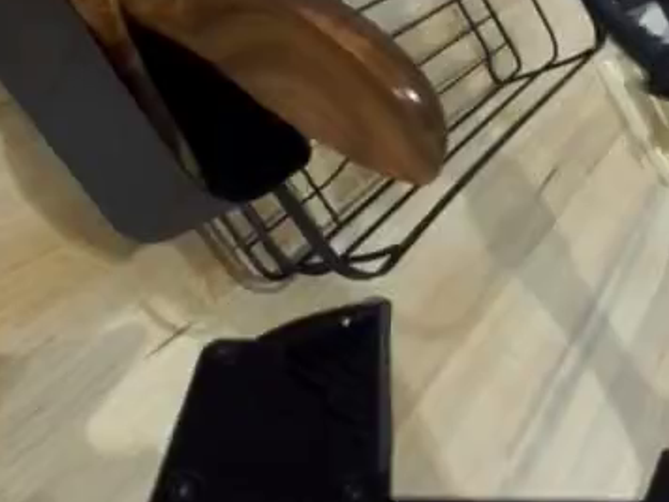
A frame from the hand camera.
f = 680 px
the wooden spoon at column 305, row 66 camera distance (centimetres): 19
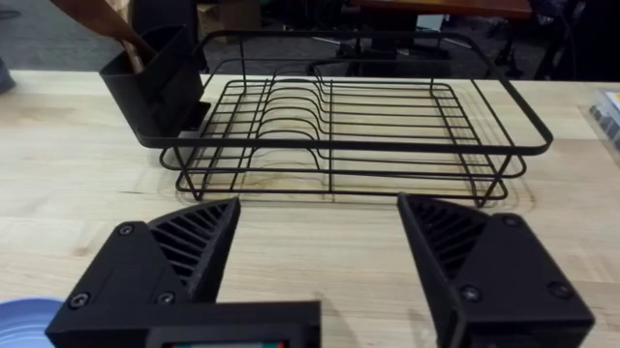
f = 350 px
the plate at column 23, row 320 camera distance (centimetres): 28
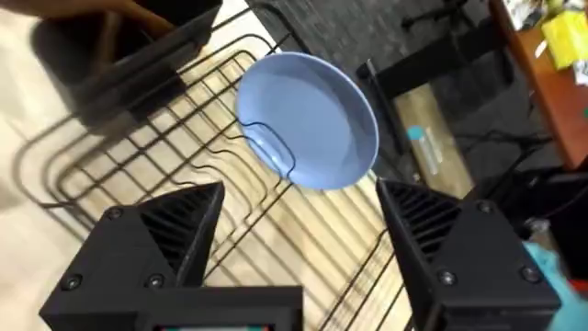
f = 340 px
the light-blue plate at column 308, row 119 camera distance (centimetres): 41
